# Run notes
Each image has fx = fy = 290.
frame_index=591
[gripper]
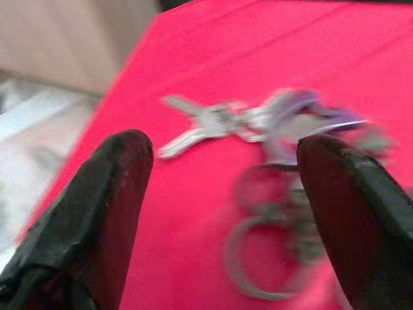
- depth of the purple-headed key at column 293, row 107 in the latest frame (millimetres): 148
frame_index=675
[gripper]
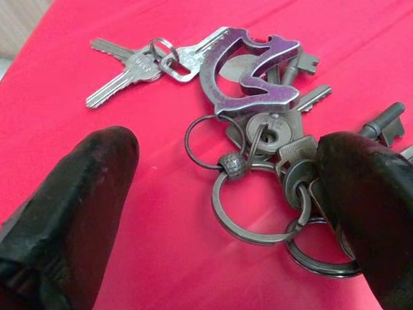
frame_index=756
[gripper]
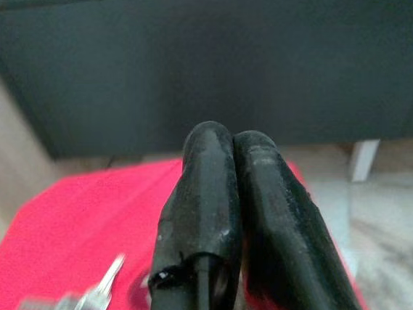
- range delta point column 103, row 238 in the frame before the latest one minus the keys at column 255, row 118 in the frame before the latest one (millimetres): -41
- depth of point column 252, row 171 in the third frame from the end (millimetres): 136
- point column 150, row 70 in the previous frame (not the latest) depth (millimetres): 139
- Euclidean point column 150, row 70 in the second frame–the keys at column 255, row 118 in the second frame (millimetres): 58
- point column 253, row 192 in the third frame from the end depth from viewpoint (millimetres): 129
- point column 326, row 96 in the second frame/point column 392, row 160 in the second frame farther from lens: point column 326, row 96 in the second frame
